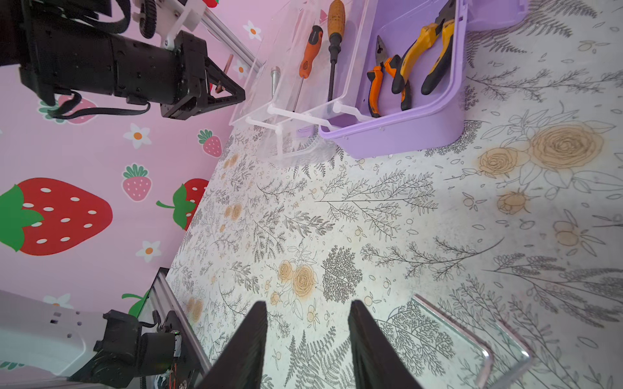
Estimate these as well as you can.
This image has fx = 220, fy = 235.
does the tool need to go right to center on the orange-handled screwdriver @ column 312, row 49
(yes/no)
yes

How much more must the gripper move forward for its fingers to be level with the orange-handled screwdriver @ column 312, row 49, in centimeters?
34.1 centimeters

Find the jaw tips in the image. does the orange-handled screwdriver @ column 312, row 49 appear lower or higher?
higher

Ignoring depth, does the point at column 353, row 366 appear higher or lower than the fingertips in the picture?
lower

